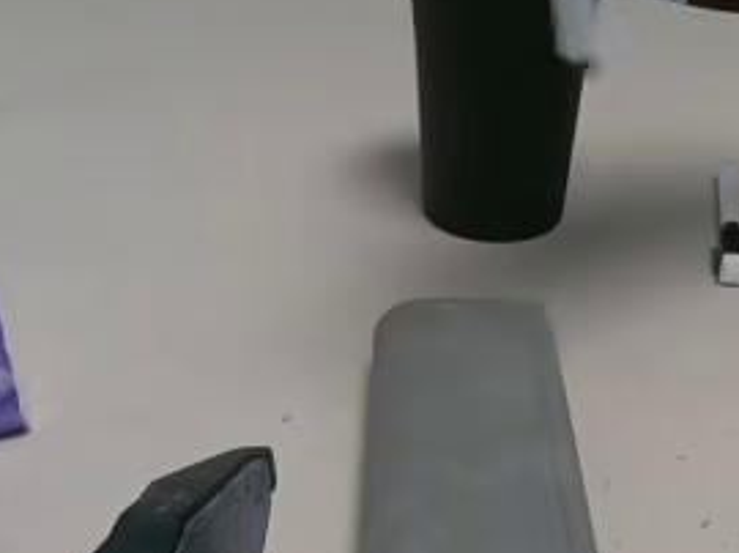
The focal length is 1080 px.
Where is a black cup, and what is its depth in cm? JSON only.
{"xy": [496, 91], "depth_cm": 40.1}
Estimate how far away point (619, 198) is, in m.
0.487
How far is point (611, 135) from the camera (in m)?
0.550
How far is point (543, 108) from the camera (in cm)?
41.0
